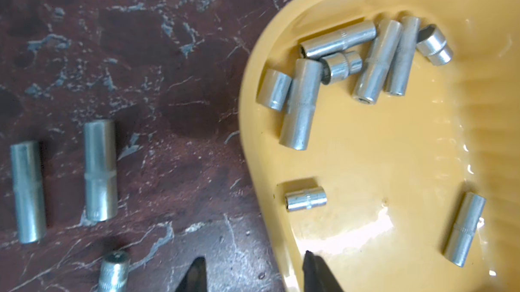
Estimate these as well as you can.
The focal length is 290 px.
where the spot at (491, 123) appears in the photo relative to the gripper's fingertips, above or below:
Above.
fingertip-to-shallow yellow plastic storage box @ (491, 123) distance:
17.7 cm.
